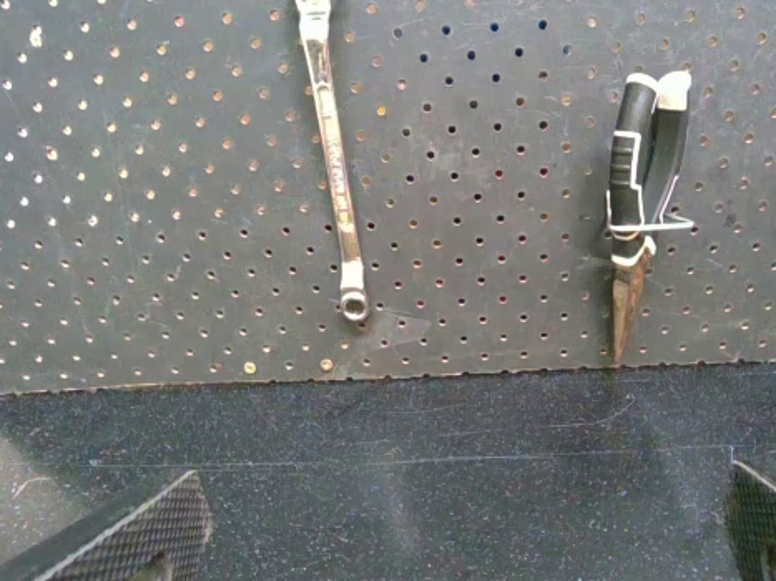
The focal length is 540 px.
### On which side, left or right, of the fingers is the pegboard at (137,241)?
Hmm, left.

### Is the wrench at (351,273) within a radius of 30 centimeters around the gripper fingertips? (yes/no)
yes

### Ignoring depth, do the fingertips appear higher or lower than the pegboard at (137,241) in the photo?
In the photo, the fingertips appear lower than the pegboard at (137,241).

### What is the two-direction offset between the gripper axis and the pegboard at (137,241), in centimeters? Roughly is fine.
Go 21 centimeters to the left and 4 centimeters down.

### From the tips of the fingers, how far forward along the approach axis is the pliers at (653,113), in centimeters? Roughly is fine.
Around 24 centimeters forward.

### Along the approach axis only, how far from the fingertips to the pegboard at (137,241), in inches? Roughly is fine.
It's 9 inches.

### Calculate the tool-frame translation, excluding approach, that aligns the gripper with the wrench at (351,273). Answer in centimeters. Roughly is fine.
In gripper coordinates, pointing the fingers straight at the wrench at (351,273) calls for a shift of 8 centimeters to the left and 6 centimeters down.

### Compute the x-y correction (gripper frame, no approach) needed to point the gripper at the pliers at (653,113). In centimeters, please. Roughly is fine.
Aligning the claw with the pliers at (653,113) in the gripper frame takes 9 centimeters to the right and 4 centimeters up.

